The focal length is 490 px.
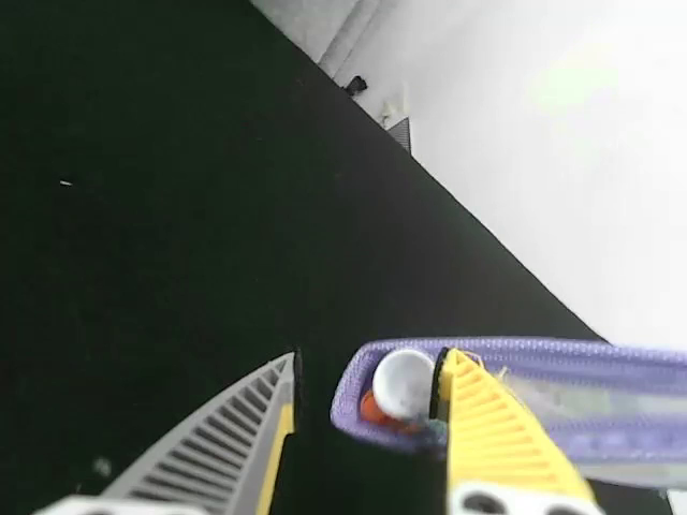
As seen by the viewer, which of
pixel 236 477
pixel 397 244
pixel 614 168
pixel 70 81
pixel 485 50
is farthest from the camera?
pixel 485 50

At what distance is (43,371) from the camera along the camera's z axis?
0.162m

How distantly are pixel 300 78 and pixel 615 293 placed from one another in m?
0.641

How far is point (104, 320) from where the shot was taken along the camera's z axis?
18.1 cm

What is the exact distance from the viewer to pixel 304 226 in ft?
0.925

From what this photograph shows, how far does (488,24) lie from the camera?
131.9 cm

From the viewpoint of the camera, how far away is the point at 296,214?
0.282 m

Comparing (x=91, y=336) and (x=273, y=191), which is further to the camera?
(x=273, y=191)

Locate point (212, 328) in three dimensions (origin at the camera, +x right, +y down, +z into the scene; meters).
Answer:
(-0.052, 0.033, 0.211)

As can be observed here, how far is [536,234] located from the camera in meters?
0.907

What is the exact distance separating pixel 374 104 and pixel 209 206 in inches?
55.77

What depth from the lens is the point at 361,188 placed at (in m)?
0.343

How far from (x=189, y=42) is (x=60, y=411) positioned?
0.681ft

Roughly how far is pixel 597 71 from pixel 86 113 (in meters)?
1.050

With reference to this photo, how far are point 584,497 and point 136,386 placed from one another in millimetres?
151

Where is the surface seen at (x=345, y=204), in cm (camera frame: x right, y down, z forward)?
(0.8, -3.2, 32.2)

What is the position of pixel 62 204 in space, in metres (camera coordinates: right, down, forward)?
(-0.103, -0.018, 0.188)

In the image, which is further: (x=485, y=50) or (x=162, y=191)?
(x=485, y=50)

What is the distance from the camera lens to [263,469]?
96 millimetres

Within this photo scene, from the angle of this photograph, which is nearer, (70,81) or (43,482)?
(43,482)

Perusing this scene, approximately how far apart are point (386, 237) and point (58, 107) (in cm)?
21.2

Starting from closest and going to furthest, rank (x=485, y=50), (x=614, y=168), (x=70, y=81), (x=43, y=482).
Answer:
(x=43, y=482) → (x=70, y=81) → (x=614, y=168) → (x=485, y=50)

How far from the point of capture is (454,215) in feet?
1.449
